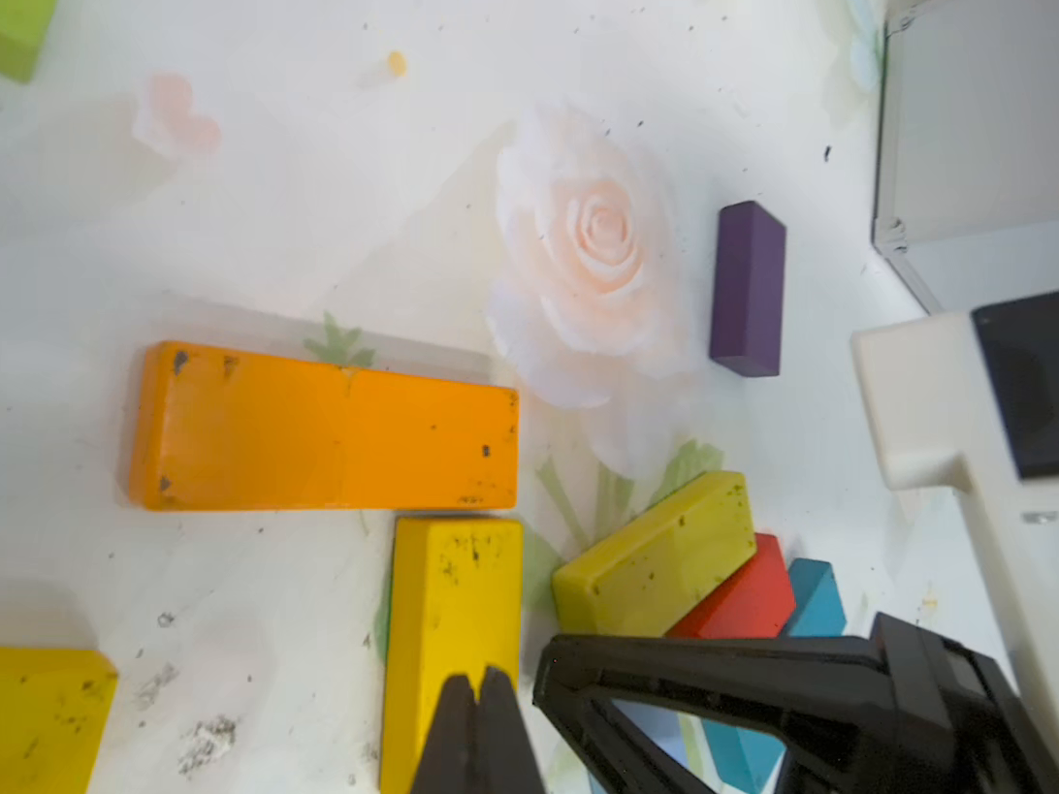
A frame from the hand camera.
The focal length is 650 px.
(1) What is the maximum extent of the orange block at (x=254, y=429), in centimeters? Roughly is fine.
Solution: 9 cm
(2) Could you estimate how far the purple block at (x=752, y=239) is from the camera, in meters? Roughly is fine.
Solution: 0.26 m
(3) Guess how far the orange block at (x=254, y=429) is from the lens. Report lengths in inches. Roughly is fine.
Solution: 5 in
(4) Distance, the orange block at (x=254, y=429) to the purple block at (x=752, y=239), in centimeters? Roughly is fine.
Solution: 21 cm
